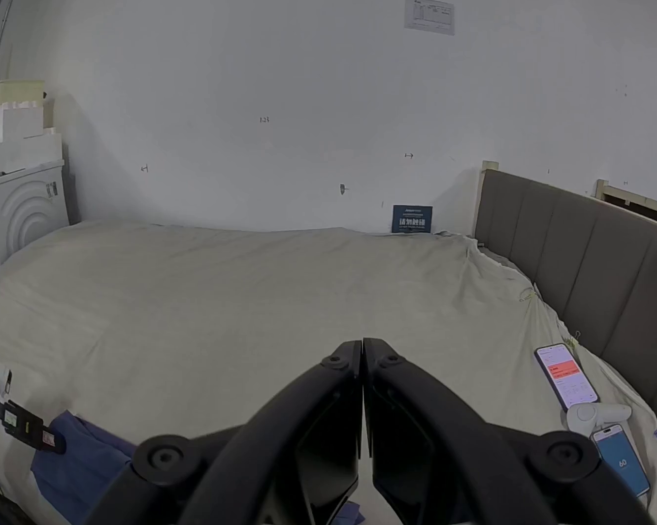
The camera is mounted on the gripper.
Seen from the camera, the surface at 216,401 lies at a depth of 41.3 cm.
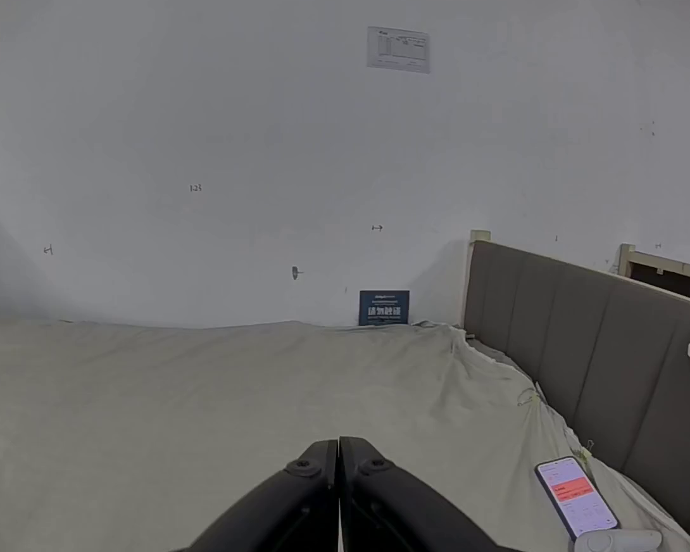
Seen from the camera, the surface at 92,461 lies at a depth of 44.7 cm.
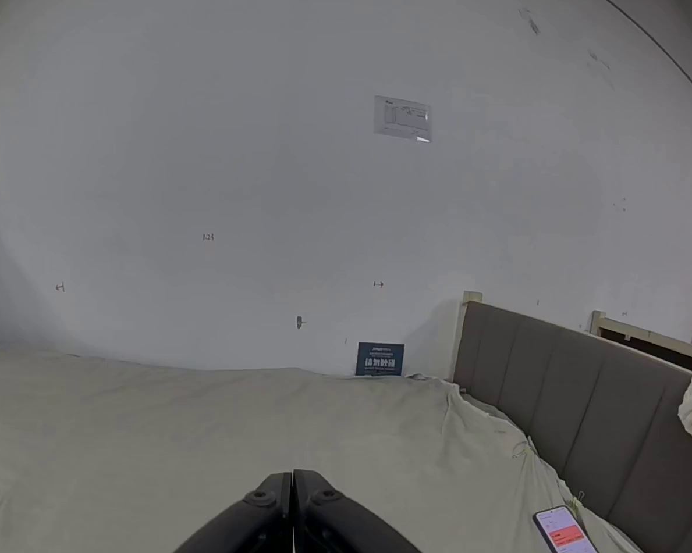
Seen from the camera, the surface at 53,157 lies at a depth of 95.7 cm.
